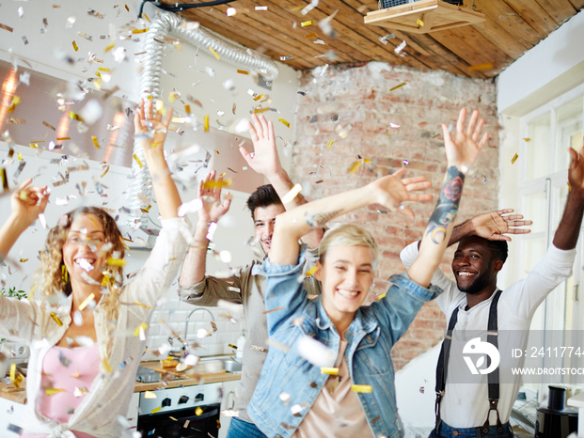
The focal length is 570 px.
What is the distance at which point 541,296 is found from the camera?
2089 millimetres

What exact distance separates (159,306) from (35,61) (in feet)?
5.33

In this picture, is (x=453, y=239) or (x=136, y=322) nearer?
(x=136, y=322)

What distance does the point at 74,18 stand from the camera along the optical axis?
324 centimetres

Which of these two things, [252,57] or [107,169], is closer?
[107,169]

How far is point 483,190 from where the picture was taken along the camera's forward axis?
4.08 metres

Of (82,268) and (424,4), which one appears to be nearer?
(82,268)

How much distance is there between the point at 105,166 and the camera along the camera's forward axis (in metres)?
3.39

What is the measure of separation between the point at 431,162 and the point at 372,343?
277 centimetres

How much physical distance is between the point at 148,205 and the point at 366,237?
208 cm

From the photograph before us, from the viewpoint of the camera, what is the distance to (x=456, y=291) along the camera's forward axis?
239 centimetres

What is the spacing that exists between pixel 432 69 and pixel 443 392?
271 centimetres

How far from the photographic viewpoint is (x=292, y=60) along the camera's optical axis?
4.36 metres

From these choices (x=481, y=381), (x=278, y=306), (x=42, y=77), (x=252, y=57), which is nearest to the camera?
(x=278, y=306)

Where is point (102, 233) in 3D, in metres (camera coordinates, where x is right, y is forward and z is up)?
(-0.60, 1.83, -0.05)

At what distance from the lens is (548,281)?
203 centimetres

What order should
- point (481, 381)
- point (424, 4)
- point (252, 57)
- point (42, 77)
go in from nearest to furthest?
point (481, 381), point (424, 4), point (42, 77), point (252, 57)

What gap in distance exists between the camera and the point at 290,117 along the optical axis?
4.47m

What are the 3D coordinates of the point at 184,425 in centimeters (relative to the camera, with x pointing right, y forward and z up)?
(-60, 323, -116)

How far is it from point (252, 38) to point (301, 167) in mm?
1017

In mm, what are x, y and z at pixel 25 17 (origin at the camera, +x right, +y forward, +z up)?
(-1417, 3053, 1074)

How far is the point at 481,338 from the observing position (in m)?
2.12

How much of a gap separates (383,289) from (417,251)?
163 centimetres
